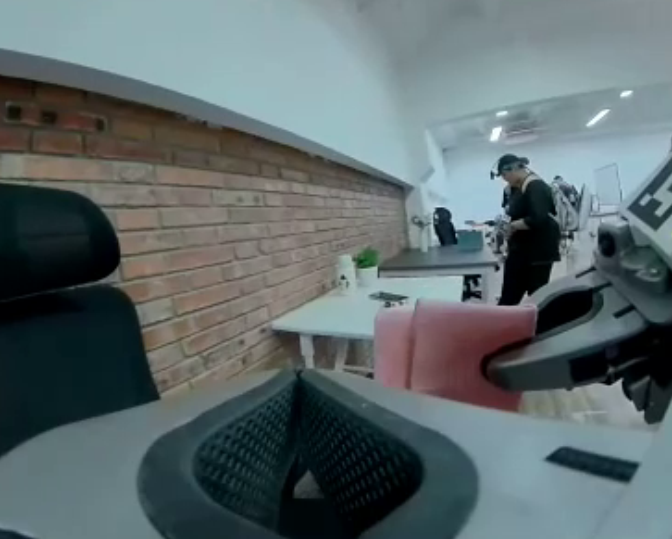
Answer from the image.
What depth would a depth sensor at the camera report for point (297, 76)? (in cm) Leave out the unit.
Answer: 110.6
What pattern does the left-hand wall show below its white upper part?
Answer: It shows rows of reddish-brown bricks with lighter mortar lines between them.
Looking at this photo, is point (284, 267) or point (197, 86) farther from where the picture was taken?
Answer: point (284, 267)
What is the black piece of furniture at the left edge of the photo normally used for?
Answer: Sitting on
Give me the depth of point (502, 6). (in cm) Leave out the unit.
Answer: 225.7
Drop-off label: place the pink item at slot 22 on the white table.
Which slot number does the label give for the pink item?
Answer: The label says the pink item goes at slot 22.
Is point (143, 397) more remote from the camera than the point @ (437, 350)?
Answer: Yep.
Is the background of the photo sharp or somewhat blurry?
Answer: Somewhat blurry
